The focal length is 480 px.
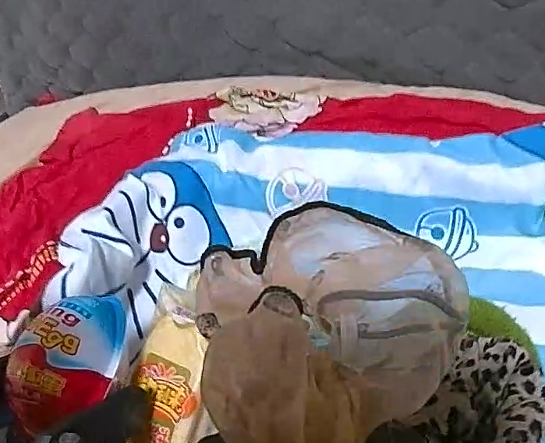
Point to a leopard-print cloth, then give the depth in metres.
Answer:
[490,406], 0.142 metres

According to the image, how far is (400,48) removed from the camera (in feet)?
1.46

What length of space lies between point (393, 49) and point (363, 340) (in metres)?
0.41

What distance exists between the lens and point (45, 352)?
0.519 feet

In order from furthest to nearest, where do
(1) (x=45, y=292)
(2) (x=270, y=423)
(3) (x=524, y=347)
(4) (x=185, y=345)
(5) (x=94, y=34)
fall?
(5) (x=94, y=34) → (1) (x=45, y=292) → (4) (x=185, y=345) → (3) (x=524, y=347) → (2) (x=270, y=423)

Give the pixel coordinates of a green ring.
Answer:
[501,324]

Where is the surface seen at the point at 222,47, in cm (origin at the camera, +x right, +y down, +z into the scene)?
(-5.8, -19.6, 51.4)

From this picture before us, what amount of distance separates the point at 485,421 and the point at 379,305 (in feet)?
0.25

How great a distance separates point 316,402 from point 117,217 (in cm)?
21.7

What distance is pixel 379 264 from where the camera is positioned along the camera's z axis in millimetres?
108

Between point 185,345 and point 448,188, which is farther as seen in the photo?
point 448,188

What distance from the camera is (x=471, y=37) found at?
41.0 centimetres

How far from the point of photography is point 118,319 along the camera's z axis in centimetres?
18.3

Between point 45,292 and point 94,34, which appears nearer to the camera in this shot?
point 45,292

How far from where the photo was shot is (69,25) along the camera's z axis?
1.848 ft

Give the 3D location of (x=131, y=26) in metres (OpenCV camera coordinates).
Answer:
(-0.175, -0.241, 0.538)

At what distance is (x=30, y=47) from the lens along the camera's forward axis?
23.95 inches

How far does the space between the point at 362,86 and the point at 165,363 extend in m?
0.35

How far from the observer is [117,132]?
0.45 m
